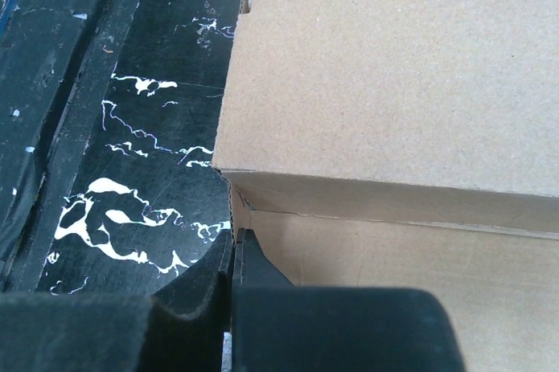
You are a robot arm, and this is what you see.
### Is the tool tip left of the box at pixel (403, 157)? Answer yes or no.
yes

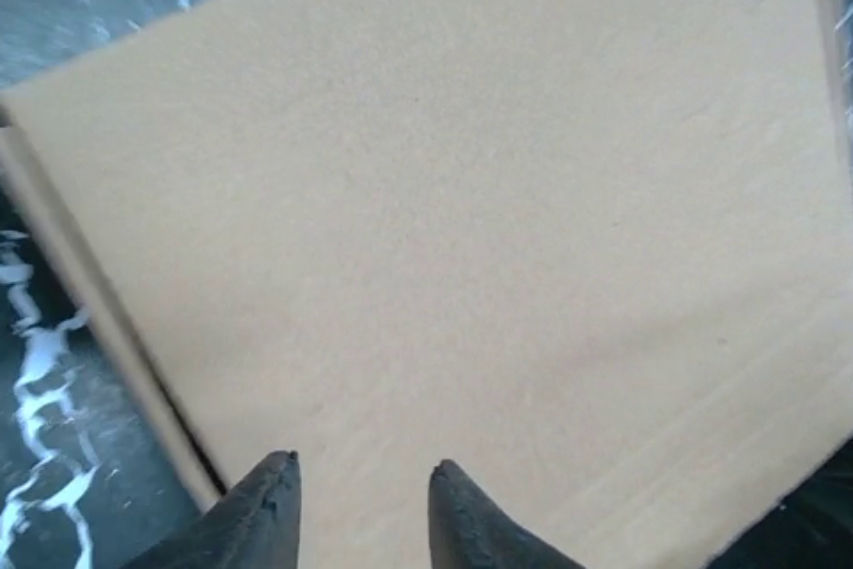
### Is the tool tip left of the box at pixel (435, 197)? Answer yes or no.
yes

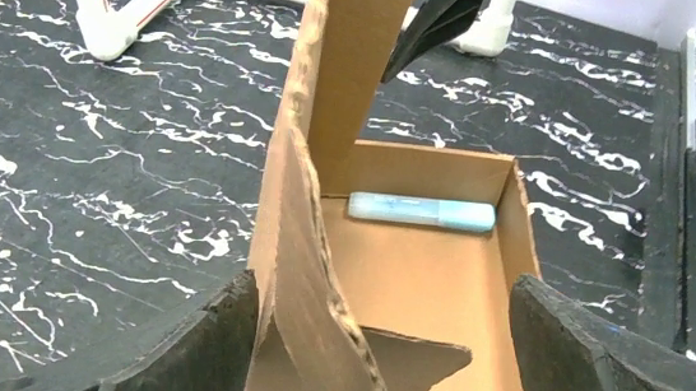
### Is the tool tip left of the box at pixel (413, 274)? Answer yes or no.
yes

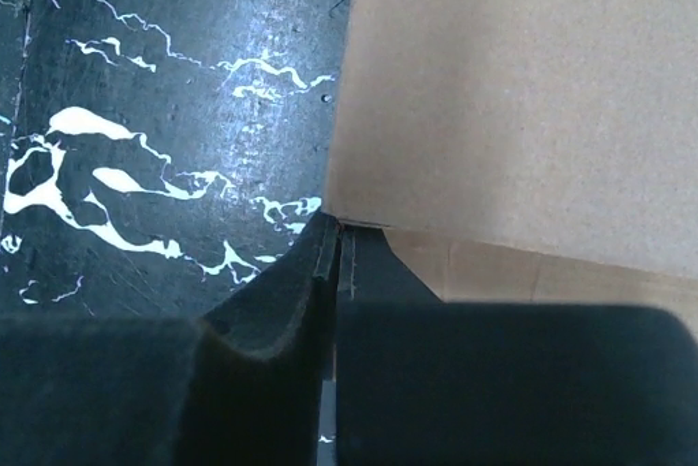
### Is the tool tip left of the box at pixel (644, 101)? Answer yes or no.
yes

